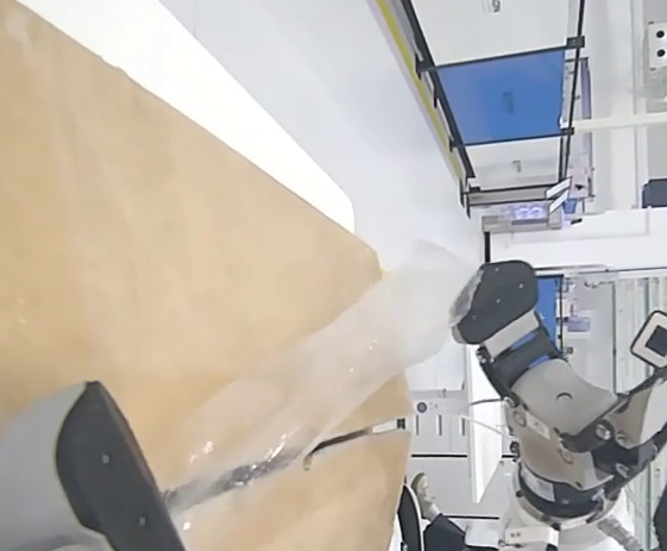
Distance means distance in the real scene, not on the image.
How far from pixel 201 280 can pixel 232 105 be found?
0.40m

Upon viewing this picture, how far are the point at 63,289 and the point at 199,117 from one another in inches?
15.71

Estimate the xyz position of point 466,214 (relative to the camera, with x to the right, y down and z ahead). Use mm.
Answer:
(1545, -696, 6711)

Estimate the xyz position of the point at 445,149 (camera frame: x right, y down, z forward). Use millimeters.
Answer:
(1015, -1119, 5348)

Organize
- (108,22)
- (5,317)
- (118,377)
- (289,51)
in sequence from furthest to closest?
(289,51) > (108,22) > (118,377) > (5,317)

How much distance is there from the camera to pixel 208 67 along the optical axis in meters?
0.54

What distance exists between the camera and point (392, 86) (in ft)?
12.09

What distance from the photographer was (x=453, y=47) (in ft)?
13.26

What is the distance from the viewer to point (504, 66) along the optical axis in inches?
165.78

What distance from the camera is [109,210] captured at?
0.17 meters

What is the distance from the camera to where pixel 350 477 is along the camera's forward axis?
12.07 inches

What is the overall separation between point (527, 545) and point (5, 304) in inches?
13.10

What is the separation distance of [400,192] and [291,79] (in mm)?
1605

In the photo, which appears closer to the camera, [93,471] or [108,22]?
[93,471]

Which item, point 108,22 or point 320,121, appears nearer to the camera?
point 108,22

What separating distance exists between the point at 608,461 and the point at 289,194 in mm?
218

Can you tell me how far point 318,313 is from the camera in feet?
0.96

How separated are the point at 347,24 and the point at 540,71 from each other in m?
1.95

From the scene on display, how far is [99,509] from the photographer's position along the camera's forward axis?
8.2 cm

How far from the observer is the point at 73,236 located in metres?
0.15

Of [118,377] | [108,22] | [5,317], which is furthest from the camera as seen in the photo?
[108,22]

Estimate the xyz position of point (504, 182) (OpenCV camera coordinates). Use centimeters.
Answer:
(188.0, -101.3, 637.6)

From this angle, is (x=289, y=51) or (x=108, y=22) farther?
(x=289, y=51)
